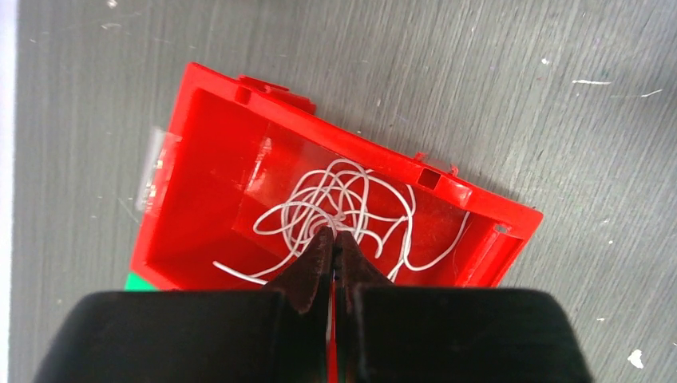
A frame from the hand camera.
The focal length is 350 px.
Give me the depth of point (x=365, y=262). The depth is 10.1 cm.
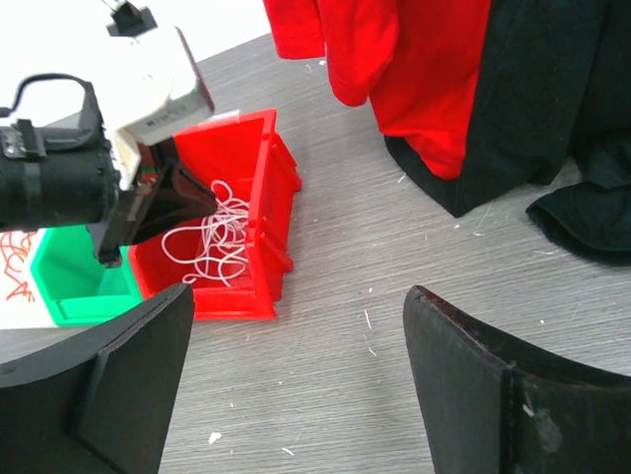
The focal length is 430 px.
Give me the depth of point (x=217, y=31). The depth is 61.1 cm.
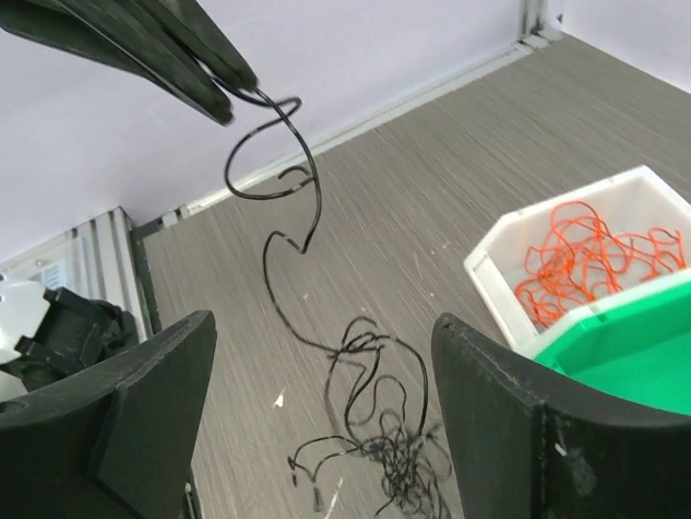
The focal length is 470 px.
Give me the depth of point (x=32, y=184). The depth is 62.3 cm.
